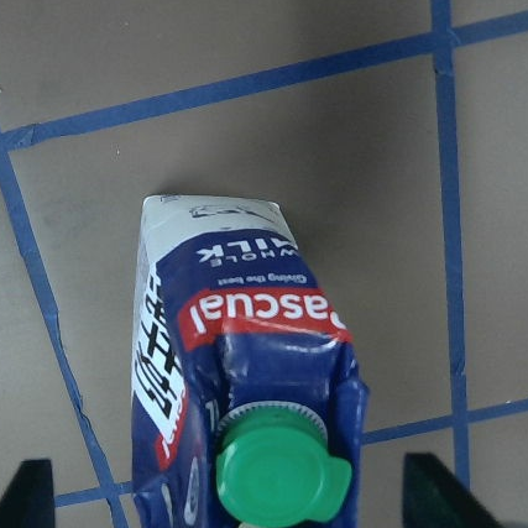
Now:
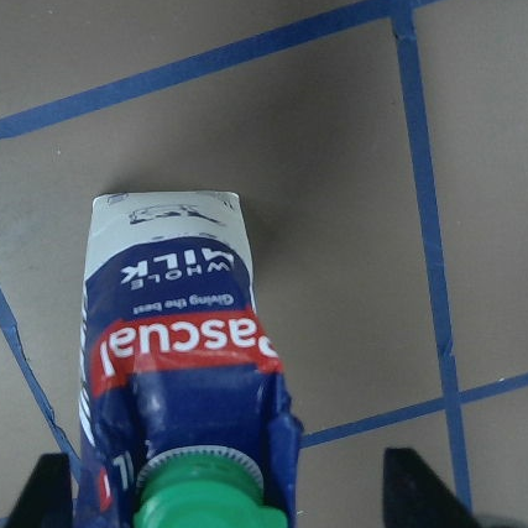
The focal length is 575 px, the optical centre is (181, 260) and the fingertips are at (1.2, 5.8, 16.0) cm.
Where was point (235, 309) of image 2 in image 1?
[308, 287]
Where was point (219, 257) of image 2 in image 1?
[288, 246]
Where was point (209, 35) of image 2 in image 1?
[267, 56]
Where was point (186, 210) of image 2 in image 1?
[243, 210]
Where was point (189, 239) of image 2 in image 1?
[256, 230]
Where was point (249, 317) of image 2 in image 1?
[320, 294]
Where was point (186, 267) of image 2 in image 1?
[259, 251]
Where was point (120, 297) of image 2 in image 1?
[202, 272]
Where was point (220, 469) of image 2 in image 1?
[294, 421]
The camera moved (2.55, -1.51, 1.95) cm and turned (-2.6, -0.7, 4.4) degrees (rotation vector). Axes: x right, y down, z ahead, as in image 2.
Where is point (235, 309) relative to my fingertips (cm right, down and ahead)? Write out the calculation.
Match in image 1: (308, 287)
Lens distortion: small
Corrected for the turn = (308, 287) rotated by (2.6, 0.7, -4.4) degrees = (316, 251)
Shift in x = 316 - 235 = 81 px
Pixels from centre = 316 - 181 = 135 px
Depth = (focal length * move right - pixels from centre * move ahead) / shift = (575 * 2.55 - 135 * 1.95) / 81 = (1466.25 - 263.25) / 81 = 1203 / 81 = 14.9 cm
Right of the camera = (x - centre x) * depth / focal length = (235 - 181) * 14.9 / 575 = 1.4 cm
Down from the camera = (y - centre y) * depth / focal length = (309 - 260) * 14.9 / 575 = 1.3 cm
Offset = (right, down, depth) - fingertips = (1.4, 1.3, 14.9) - (1.2, 5.8, 16.0) = (0.2, -4.5, -1.1) cm
Is that point where the fingertips would close? no
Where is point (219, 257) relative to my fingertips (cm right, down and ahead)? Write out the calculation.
Match in image 1: (288, 246)
Lens distortion: small
Corrected for the turn = (288, 246) rotated by (2.6, 0.7, -4.4) degrees = (293, 211)
Shift in x = 293 - 219 = 74 px
Pixels from centre = 293 - 181 = 112 px
Depth = (focal length * move right - pixels from centre * move ahead) / shift = (575 * 2.55 - 112 * 1.95) / 74 = (1466.25 - 218.4) / 74 = 1247.85 / 74 = 16.9 cm
Right of the camera = (x - centre x) * depth / focal length = (219 - 181) * 16.9 / 575 = 1.1 cm
Down from the camera = (y - centre y) * depth / focal length = (257 - 260) * 16.9 / 575 = -0.1 cm
Offset = (right, down, depth) - fingertips = (1.1, -0.1, 16.9) - (1.2, 5.8, 16.0) = (-0.1, -5.9, 0.9) cm
Is that point where the fingertips would close? no
